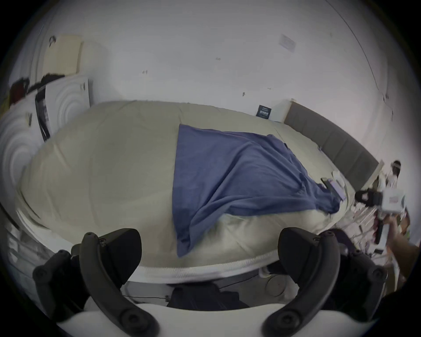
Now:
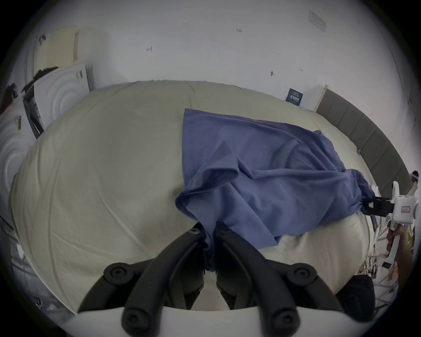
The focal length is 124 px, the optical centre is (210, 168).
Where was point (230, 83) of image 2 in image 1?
[209, 103]
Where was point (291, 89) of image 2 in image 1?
[260, 106]
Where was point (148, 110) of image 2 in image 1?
[154, 124]
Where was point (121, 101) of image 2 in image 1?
[129, 116]
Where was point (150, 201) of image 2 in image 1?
[166, 165]
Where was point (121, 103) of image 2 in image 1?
[130, 117]
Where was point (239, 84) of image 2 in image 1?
[216, 104]
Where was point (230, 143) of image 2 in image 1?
[206, 143]
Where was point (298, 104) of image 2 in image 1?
[267, 118]
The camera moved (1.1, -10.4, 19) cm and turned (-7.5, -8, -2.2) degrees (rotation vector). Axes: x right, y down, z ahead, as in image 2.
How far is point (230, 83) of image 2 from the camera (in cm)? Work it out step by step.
Same point in image 1: (209, 103)
Lens distortion: too large to triangulate
Depth by eye ~ 82.7 cm
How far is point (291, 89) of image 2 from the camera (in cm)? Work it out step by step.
Same point in image 1: (260, 106)
Lens distortion: too large to triangulate
Depth by eye ~ 82.9 cm
